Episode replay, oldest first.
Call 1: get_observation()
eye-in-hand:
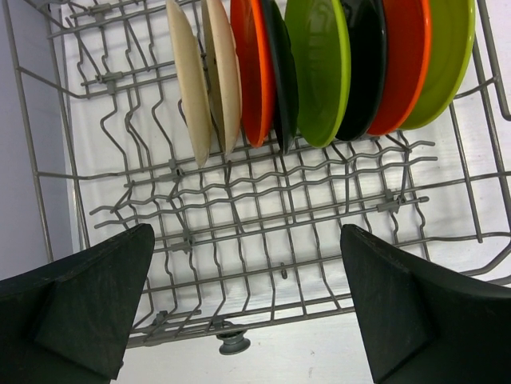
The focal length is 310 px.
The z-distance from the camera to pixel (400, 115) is 9.8 inches.
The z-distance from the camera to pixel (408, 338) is 3.3 inches.
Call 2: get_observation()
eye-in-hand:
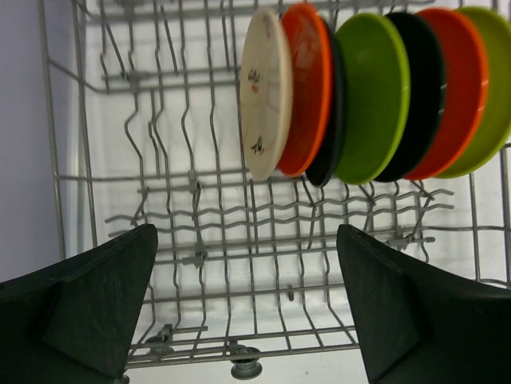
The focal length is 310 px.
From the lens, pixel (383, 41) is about 9.1 inches away.
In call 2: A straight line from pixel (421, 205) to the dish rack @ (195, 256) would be 10.5 inches long.
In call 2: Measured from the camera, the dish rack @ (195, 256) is 13.9 inches away.
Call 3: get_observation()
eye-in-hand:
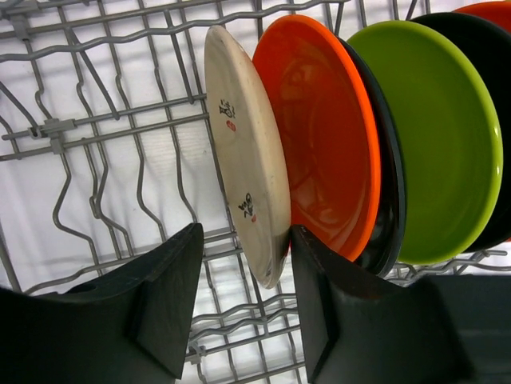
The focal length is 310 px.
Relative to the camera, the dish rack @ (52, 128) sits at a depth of 9.1 inches.
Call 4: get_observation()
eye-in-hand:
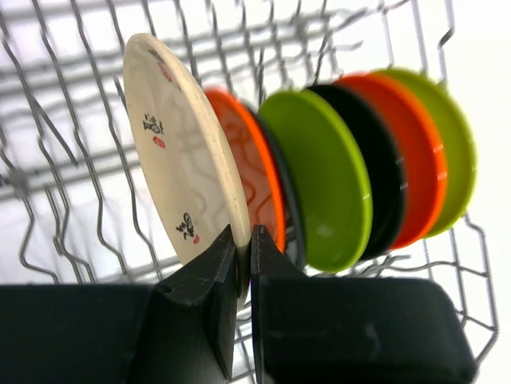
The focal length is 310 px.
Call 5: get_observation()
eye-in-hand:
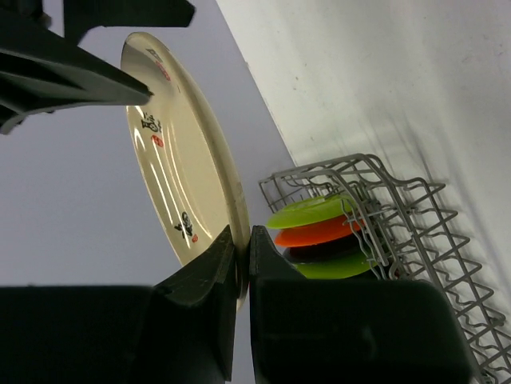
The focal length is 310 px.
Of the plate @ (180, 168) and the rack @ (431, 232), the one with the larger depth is the rack.
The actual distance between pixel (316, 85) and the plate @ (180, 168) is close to 11.7 inches.
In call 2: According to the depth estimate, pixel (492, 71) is 9.2 inches from the camera.
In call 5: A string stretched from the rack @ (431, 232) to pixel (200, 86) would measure 20.0 inches.
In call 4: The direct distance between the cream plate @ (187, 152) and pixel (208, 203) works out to 1.3 inches.
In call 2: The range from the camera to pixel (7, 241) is 11.1 inches.
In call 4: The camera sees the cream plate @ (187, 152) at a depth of 7.2 inches.
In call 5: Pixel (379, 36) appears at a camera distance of 10.9 inches.
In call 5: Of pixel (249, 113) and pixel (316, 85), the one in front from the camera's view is pixel (316, 85).
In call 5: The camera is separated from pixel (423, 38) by 9.3 inches.
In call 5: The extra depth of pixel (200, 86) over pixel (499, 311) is 13.2 inches.
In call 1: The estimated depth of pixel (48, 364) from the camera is 3.1 inches.
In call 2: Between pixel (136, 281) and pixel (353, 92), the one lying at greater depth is pixel (353, 92).
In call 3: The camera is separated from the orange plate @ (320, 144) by 6.7 inches.
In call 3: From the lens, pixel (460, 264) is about 11.9 inches away.
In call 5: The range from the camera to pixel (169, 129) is 7.2 inches.
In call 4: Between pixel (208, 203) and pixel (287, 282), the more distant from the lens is pixel (208, 203).
